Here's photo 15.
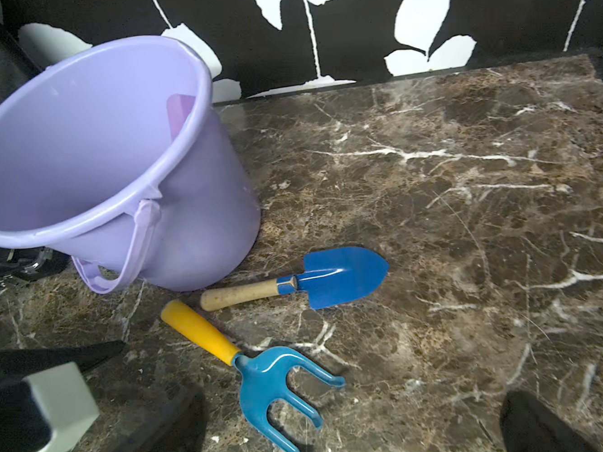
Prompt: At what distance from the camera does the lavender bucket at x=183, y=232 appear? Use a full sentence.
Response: Seen from the camera, the lavender bucket at x=183, y=232 lies at a depth of 289 mm.

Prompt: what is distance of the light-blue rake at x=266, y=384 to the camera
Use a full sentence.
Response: The z-distance from the camera to the light-blue rake at x=266, y=384 is 308 mm.

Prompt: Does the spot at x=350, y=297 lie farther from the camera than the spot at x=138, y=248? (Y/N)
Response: Y

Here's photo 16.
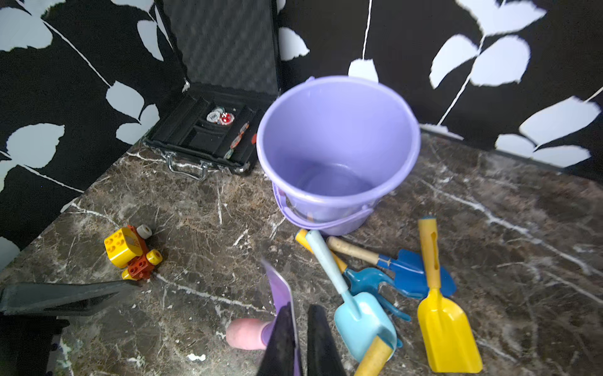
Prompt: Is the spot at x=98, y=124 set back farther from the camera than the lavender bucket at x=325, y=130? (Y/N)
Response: Y

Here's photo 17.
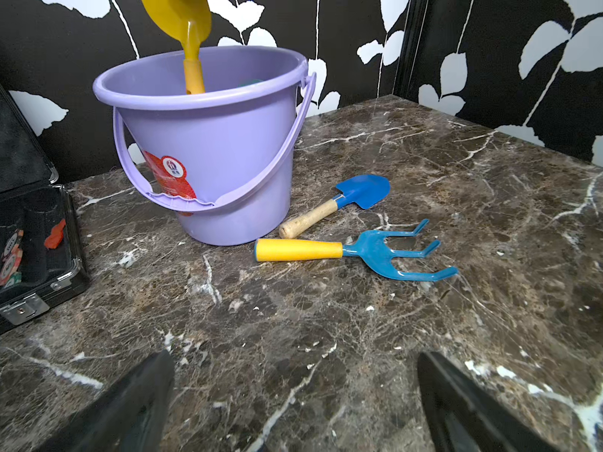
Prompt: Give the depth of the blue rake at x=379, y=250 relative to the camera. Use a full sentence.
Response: Seen from the camera, the blue rake at x=379, y=250 lies at a depth of 303 mm.

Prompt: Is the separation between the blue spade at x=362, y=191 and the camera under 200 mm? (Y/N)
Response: N

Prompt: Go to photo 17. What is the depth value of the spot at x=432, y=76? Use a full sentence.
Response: From where the picture was taken, the spot at x=432, y=76 is about 700 mm away.

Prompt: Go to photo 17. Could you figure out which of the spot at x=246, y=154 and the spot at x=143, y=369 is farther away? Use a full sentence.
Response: As for the spot at x=246, y=154 and the spot at x=143, y=369, the farther away is the spot at x=246, y=154.

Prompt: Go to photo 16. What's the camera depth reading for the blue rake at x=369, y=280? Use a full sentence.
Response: The blue rake at x=369, y=280 has a depth from the camera of 348 mm.

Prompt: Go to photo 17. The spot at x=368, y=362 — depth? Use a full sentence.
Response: Looking through the camera, the spot at x=368, y=362 is about 224 mm away.

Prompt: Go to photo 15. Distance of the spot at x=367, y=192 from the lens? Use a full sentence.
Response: From the lens, the spot at x=367, y=192 is about 388 mm away.

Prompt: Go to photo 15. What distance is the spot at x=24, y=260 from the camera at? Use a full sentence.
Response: The photo places the spot at x=24, y=260 at a depth of 432 mm.

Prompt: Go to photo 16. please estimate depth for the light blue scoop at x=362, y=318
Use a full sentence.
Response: The photo places the light blue scoop at x=362, y=318 at a depth of 326 mm.

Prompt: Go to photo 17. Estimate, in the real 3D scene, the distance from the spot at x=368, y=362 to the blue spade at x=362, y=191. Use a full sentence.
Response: The estimated distance from the blue spade at x=362, y=191 to the spot at x=368, y=362 is 227 mm.

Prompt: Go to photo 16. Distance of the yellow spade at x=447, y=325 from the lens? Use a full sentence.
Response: The camera sees the yellow spade at x=447, y=325 at a depth of 312 mm.

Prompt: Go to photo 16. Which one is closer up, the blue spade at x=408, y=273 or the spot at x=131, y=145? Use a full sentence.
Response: Checking the blue spade at x=408, y=273 against the spot at x=131, y=145, the one with less depth is the blue spade at x=408, y=273.

